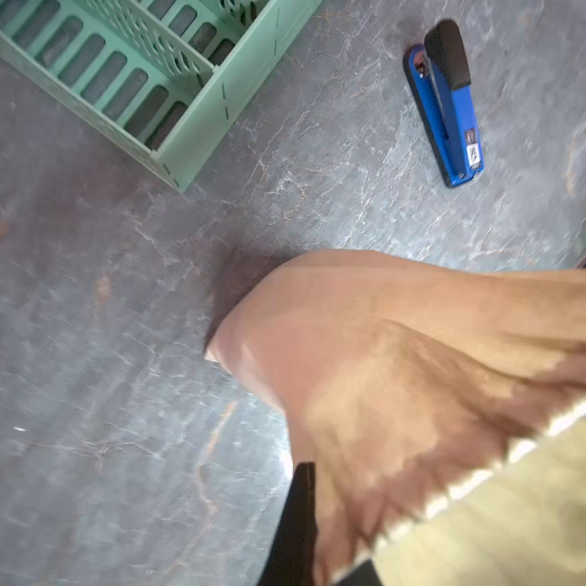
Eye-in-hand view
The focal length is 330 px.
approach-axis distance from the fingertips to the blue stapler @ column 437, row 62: 348mm
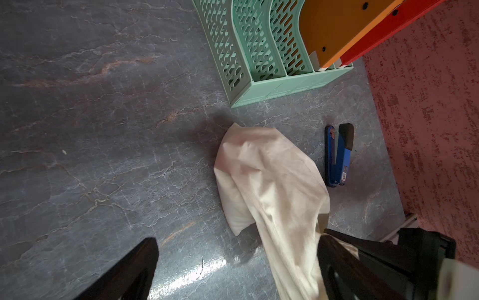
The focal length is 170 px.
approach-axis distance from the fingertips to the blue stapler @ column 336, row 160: 301mm
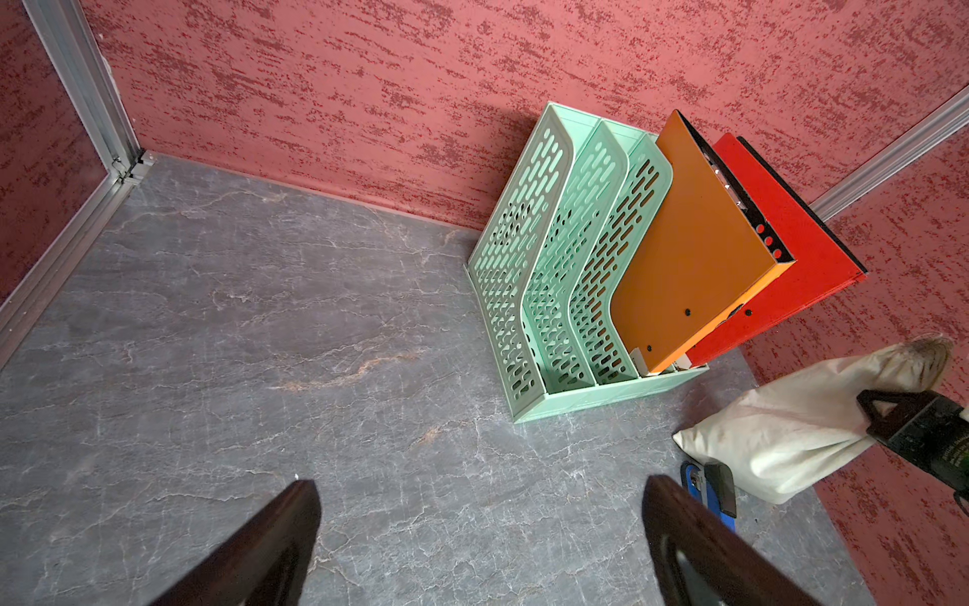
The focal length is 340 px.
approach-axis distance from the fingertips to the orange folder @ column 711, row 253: 282mm
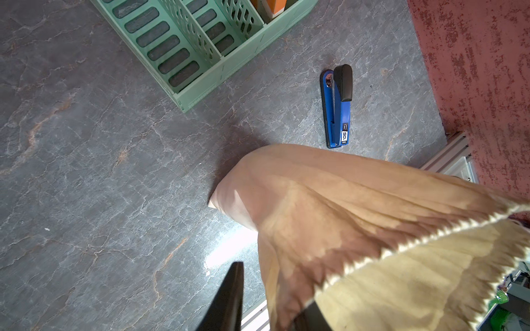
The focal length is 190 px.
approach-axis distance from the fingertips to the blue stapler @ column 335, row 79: 337mm
